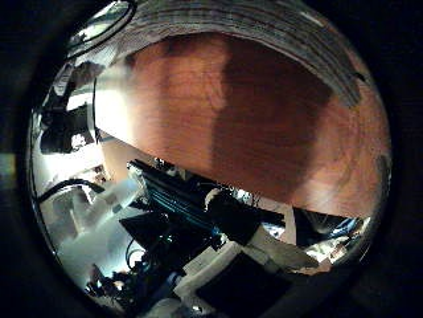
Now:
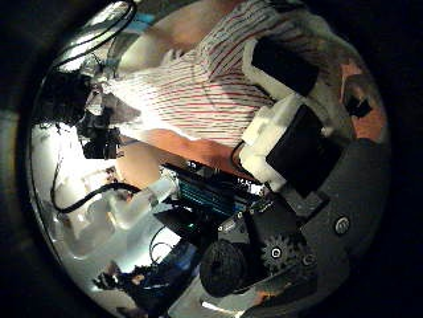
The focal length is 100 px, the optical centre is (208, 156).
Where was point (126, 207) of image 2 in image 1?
[85, 210]
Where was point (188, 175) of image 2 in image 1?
[155, 175]
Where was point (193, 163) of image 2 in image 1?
[161, 159]
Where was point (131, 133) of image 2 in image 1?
[101, 125]
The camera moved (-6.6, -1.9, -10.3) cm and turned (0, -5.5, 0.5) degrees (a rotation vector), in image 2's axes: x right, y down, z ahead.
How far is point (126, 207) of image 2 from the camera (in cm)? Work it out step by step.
Same point in image 1: (85, 210)
Lens distortion: too large to triangulate
Estimated depth ≈ 29.4 cm
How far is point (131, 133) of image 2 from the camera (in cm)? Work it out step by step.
Same point in image 1: (101, 125)
Lens distortion: too large to triangulate
Estimated depth ≈ 48.7 cm
